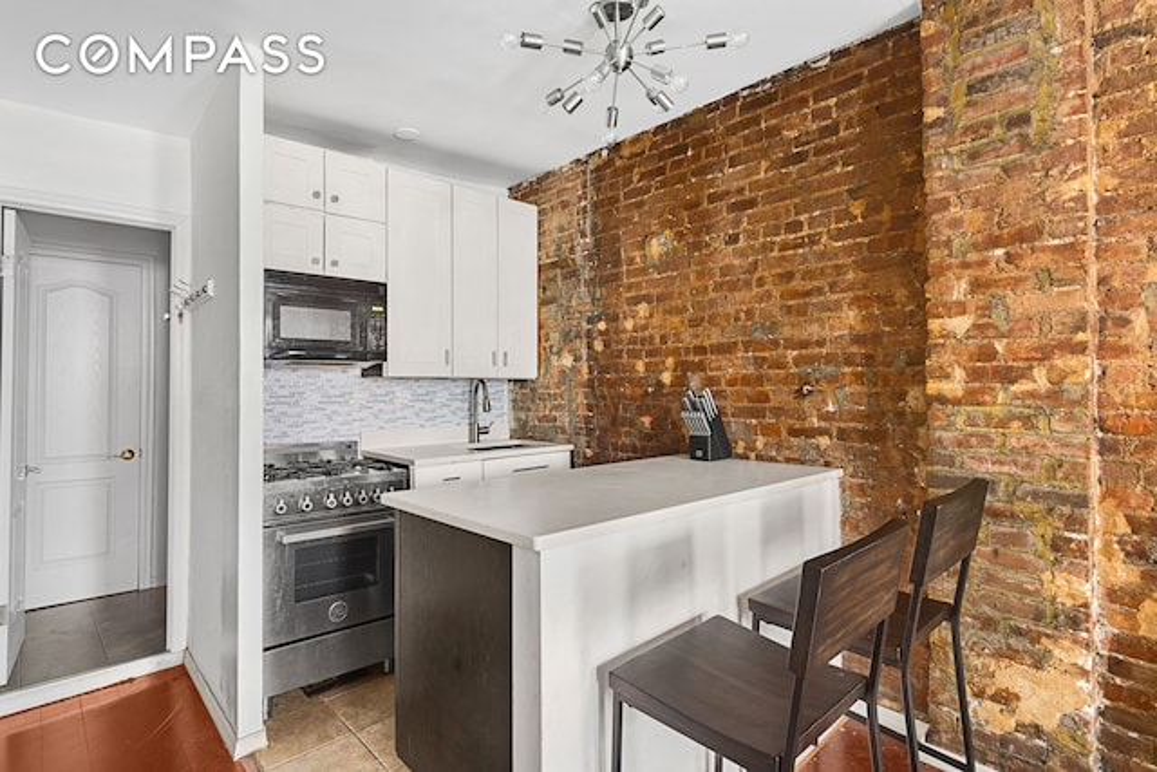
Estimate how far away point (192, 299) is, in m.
3.025
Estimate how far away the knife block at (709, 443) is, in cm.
276.2
